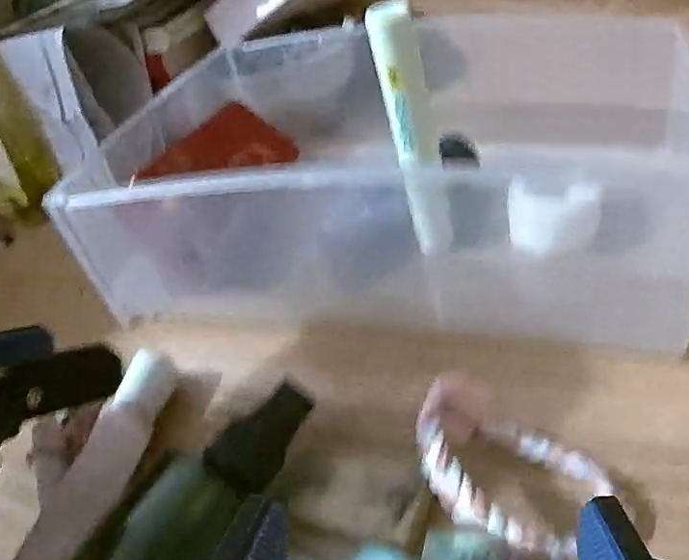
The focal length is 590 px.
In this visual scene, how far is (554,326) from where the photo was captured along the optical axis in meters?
0.195

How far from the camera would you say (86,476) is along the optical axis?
0.607 feet

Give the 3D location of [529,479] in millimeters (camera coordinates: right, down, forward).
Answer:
(55, 60, 166)

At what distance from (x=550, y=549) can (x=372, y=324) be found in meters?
0.118

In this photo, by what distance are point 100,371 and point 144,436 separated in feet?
0.108

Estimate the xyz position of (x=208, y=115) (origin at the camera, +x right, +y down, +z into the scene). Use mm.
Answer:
(-80, -96, 331)

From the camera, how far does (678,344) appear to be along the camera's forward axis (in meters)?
0.180

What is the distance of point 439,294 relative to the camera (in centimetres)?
20.4

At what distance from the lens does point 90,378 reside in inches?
7.13

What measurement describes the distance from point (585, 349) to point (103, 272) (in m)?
0.209

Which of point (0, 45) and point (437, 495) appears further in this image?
point (0, 45)

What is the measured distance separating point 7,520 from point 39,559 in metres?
0.072

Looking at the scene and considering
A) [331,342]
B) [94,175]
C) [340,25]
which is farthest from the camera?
[340,25]

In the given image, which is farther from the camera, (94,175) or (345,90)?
(345,90)

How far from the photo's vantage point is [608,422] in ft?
0.566

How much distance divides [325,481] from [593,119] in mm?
234

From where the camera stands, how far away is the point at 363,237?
19.7 cm

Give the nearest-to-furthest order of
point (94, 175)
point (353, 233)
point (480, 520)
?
point (480, 520), point (353, 233), point (94, 175)

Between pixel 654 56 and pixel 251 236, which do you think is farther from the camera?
pixel 654 56

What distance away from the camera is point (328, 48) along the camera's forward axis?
0.318m

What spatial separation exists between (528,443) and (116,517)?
0.124 metres

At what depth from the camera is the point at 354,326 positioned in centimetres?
23.4

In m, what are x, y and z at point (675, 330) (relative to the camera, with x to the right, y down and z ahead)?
(0.110, 0.014, 0.176)
